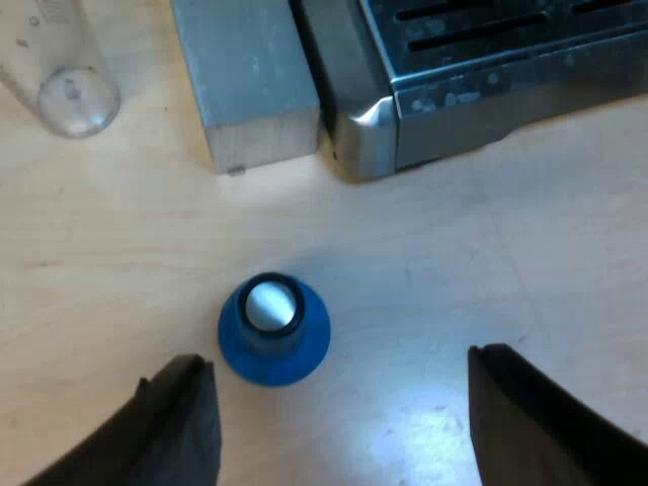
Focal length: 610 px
Question: Tell me how far into the scene point (x=620, y=92) sits, measured from the camera.
Answer: 12.0in

Question: Is the blue tamper at (x=272, y=329) more distant from the camera than 20in? Write 1 for yes and 0 for no.
Answer: 0

Question: Tell me the distance from the viewpoint to point (x=530, y=129).
Answer: 12.7in

Question: Find the distance between the grey block at (x=248, y=76) and the camera.
Answer: 10.3in

Question: How far off is the grey block at (x=248, y=76) from point (x=69, y=119)?
Answer: 3.6in

Question: In terms of distance from the camera, does point (x=631, y=115) exceed point (x=365, y=65)? Write 1 for yes and 0 for no.
Answer: 1

Question: What distance separates point (x=60, y=388) from the camera?
Answer: 10.7in

Question: the depth at point (x=69, y=119)?
Answer: 11.4in

